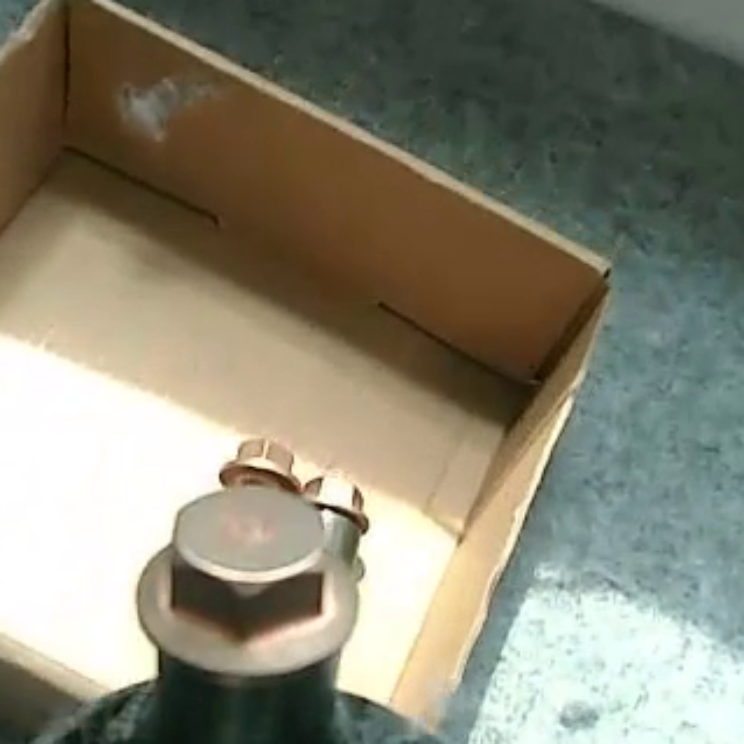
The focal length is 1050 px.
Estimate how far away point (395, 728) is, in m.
0.12
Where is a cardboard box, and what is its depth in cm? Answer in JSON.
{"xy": [134, 260], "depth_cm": 29.4}
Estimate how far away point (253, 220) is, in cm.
29.6
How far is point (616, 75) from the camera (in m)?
0.37
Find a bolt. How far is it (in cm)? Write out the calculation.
Pixel: (264, 462)
Opposite edges: (230, 461), (293, 467)
Size in the image = sqrt((293 - 230)^2 + (467 - 461)^2) = 63 px
Actual size ≈ 1.5 cm
Depth = focal length * actual size / size in the image = 1050 * 1.5 / 63 = 25.0 cm
